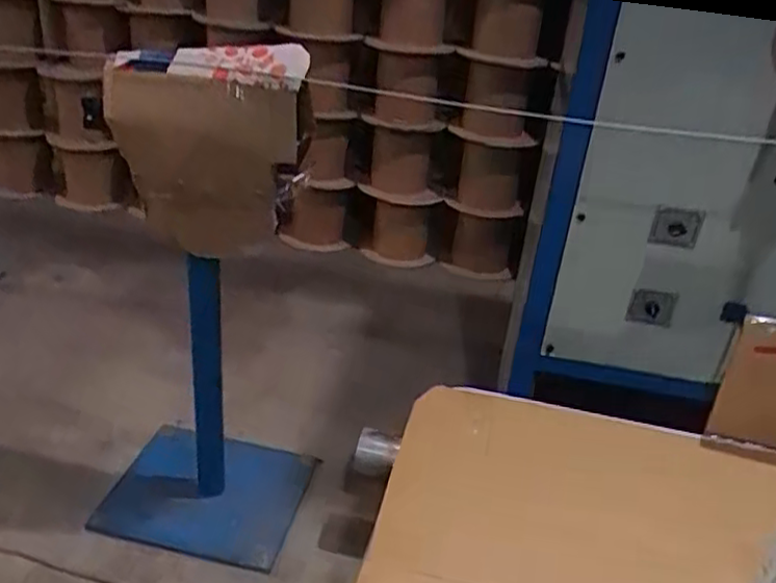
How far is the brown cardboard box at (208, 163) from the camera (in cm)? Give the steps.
Edge pixels: (208, 48), (208, 258)
Real size ≈ 37.2 cm
Size in pixels = 258 − 48 = 210 px
Focal length ≈ 690 px
Depth = focal length × real size / size in pixels = 690 × 37.2 / 210 = 122.2 cm
